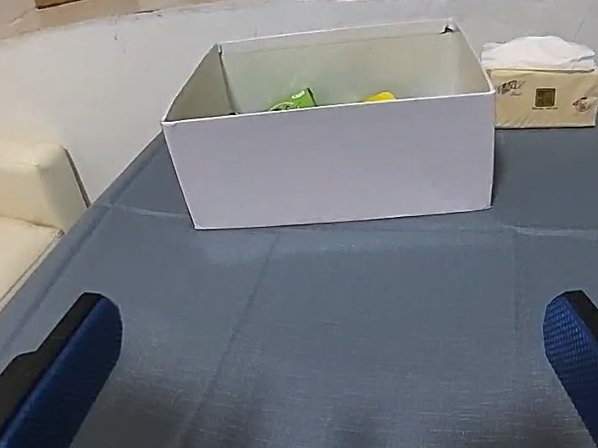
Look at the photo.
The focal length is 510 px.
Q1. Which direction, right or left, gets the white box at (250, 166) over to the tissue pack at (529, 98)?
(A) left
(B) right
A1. (B)

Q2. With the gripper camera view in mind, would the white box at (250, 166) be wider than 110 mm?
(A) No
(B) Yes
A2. (B)

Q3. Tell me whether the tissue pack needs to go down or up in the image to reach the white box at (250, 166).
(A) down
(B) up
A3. (A)

